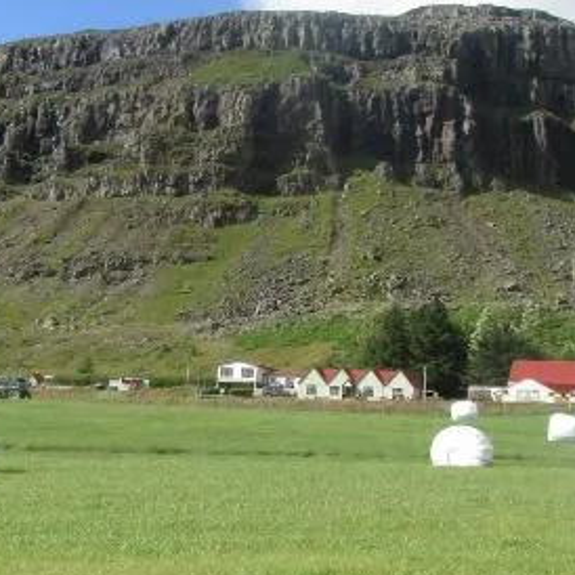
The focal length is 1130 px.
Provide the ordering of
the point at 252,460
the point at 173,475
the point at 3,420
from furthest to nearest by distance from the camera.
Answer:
1. the point at 3,420
2. the point at 252,460
3. the point at 173,475

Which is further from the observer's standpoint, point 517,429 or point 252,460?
point 517,429

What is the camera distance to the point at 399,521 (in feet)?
74.9

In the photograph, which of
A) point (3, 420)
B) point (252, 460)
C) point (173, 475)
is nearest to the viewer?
point (173, 475)

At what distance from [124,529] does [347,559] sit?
5.88 metres

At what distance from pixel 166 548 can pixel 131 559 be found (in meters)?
1.32

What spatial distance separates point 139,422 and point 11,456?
21.2m

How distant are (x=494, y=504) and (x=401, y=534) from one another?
648 centimetres

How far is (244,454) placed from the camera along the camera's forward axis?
5290cm

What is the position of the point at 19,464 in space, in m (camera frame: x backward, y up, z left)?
(-42.03, -6.73, 10.12)

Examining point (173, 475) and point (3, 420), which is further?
point (3, 420)

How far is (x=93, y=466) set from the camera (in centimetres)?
4161

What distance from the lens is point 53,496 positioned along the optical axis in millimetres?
28197

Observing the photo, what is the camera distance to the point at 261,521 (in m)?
22.9

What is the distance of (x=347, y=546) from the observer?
19.1 m

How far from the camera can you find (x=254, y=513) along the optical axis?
80.5 ft

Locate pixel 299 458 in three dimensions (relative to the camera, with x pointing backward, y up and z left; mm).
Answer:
(-50527, -7716, -504)

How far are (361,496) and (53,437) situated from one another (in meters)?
31.5

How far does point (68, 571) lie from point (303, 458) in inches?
1368

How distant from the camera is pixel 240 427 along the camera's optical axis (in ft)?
219

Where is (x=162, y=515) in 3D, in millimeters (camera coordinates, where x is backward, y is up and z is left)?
(-23863, -4880, 2671)

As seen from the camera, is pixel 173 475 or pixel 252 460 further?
pixel 252 460

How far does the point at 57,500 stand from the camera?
88.8ft
